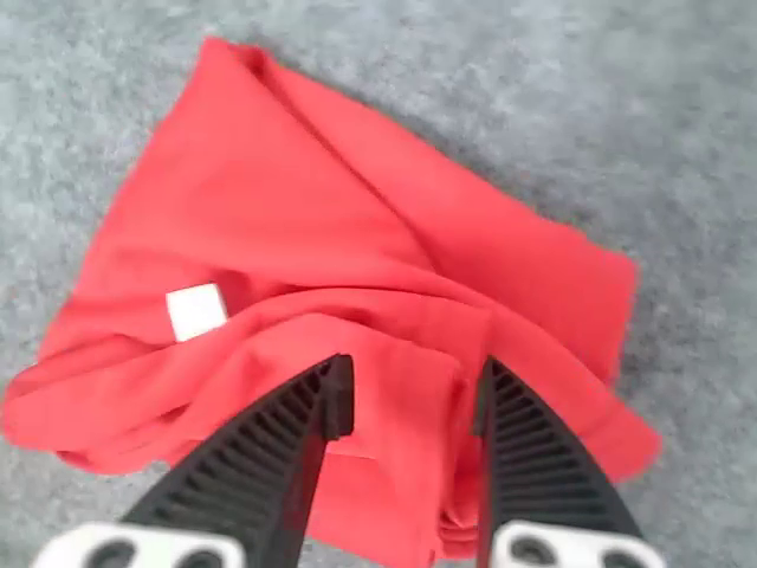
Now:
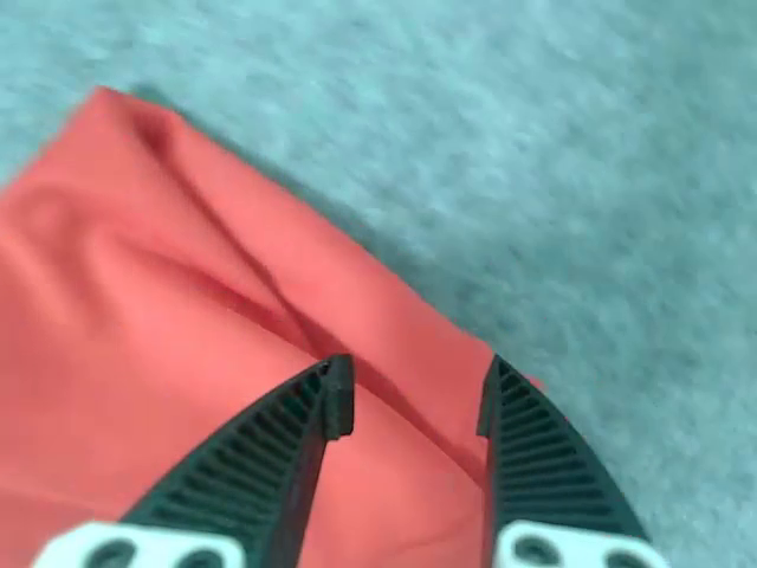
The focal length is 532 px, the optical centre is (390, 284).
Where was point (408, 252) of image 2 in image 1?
[479, 155]
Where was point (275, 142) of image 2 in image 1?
[344, 67]
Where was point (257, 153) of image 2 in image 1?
[328, 80]
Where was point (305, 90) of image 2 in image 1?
[365, 14]
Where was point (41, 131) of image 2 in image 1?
[137, 88]
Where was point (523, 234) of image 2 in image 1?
[587, 122]
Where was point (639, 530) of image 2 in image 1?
on the gripper
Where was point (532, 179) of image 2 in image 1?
[587, 66]
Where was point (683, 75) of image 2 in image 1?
out of view
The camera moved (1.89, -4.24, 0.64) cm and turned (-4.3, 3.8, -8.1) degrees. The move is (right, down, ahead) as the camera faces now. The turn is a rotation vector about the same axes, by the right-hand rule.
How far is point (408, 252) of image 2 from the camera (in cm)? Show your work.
In image 1: (479, 155)
Lens distortion: small
Without the rotation = (479, 155) rotated by (4.3, -3.8, 8.1) degrees = (465, 125)
Parallax in y = 125 - 252 = -127 px
Pixels from centre = 125 - 284 = -159 px
Depth = (focal length * move down - pixels from centre * move ahead) / parallax = (532 * (-4.24) - (-159) * 0.64) / (-127) = (-2255.68 - (-101.76)) / (-127) = -2153.92 / (-127) = 17.0 cm
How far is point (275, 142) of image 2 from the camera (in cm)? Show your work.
In image 1: (344, 67)
Lens distortion: small
Without the rotation = (344, 67) rotated by (4.3, -3.8, 8.1) degrees = (341, 10)
Parallax in y = 10 - 142 = -132 px
Pixels from centre = 10 - 284 = -274 px
Depth = (focal length * move down - pixels from centre * move ahead) / parallax = (532 * (-4.24) - (-274) * 0.64) / (-132) = (-2255.68 - (-175.36)) / (-132) = -2080.32 / (-132) = 15.8 cm
